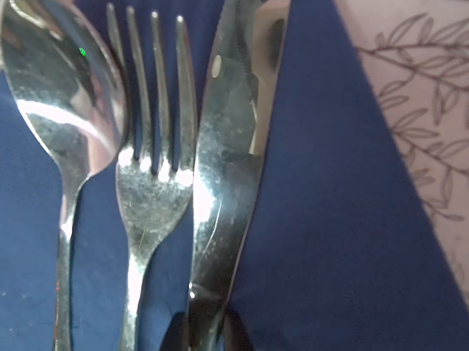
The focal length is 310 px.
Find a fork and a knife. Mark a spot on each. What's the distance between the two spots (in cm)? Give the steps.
Fork: at (153, 193), depth ≈ 8.6 cm
Knife: at (249, 41), depth ≈ 6.8 cm
Difference across the image ≈ 4.1 cm
Depth difference = 8.6 − 6.8 = 1.8 cm
Total distance = √(difference across the image² + depth difference²) = √(4.1² + 1.8²) = 4.5 cm
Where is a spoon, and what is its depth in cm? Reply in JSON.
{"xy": [64, 74], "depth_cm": 7.4}
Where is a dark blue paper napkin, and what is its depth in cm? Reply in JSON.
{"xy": [347, 301], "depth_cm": 8.2}
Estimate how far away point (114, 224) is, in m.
0.09
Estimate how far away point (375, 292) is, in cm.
7.9
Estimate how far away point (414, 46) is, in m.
0.06
